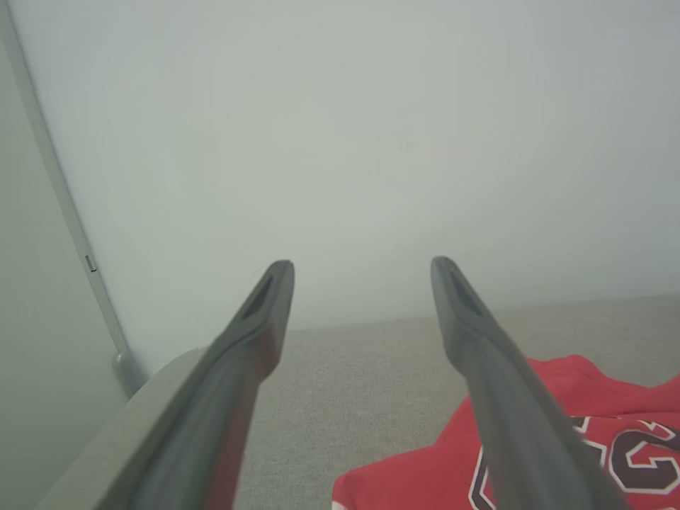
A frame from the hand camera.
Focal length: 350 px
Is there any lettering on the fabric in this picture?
Yes, there is lettering on the fabric.
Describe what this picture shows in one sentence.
Two grey gripper fingers reach over a grey fabric-like surface with a red cloth bearing white-outlined dark letters at the lower right, in front of a pale wall.
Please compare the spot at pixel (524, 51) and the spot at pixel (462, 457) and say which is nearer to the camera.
the spot at pixel (462, 457)
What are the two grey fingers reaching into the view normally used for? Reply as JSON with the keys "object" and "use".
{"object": "gripper fingers", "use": "grasping and holding objects"}
